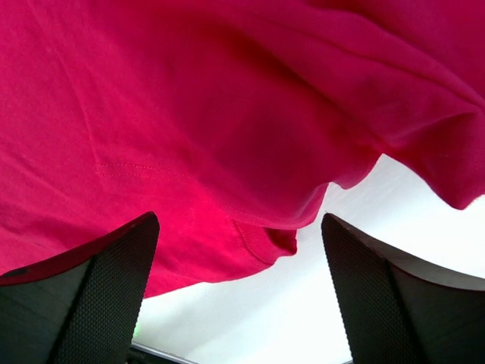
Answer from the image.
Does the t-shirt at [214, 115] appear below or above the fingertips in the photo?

above

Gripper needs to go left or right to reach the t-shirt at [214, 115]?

left

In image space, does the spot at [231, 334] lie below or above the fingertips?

below

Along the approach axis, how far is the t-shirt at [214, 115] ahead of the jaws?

about 1.3 inches

